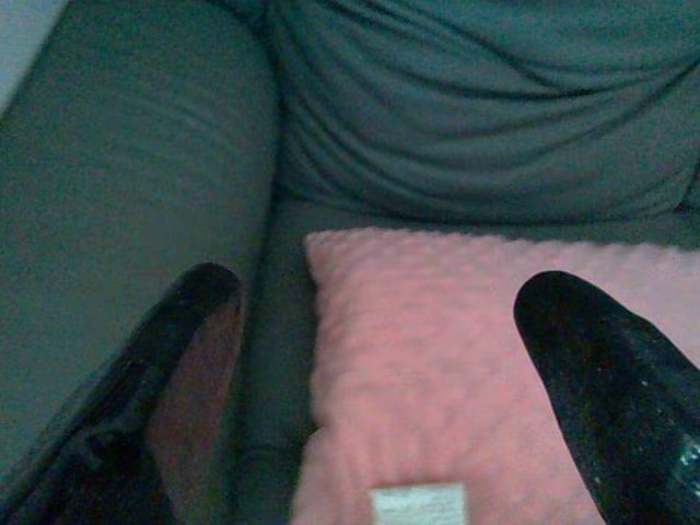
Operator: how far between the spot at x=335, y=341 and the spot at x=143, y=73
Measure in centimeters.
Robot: About 22.3 centimeters, straight-line.
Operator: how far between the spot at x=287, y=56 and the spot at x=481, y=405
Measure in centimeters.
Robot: About 32.6 centimeters, straight-line.
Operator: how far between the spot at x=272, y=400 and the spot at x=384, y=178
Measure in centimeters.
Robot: About 21.4 centimeters, straight-line.
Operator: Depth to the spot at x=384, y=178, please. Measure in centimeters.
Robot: Somewhere near 40.5 centimeters.
